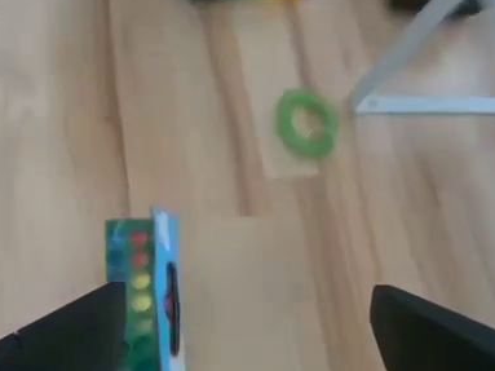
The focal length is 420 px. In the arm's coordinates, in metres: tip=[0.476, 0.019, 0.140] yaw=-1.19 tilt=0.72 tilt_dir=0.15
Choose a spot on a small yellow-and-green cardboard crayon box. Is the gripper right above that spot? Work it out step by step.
Small yellow-and-green cardboard crayon box: at (146, 317)
Where the gripper would land: (185, 342)
Gap right in the picture ≈ -0.027 m
Gap up in the picture ≈ 0.001 m
Picture right, in the arm's axes = (cos(yaw), sin(yaw)) = (cos(-1.19), sin(-1.19)) = (0.372, -0.928)
Picture up, in the arm's axes = (-sin(yaw), cos(yaw)) = (0.928, 0.372)
Move = gap right * picture right + gap up * picture up = -0.027 * (0.372, -0.928) + 0.001 * (0.928, 0.372) = (-0.009, 0.025) m
New position = tip + move = (0.476, 0.019) + (-0.009, 0.025) = (0.467, 0.044) m
Distance to move = sqrt((-0.009)^2 + 0.025^2) = 0.027 m
Lined up (within 0.02 m)? 0.027 >= 0.02, so no
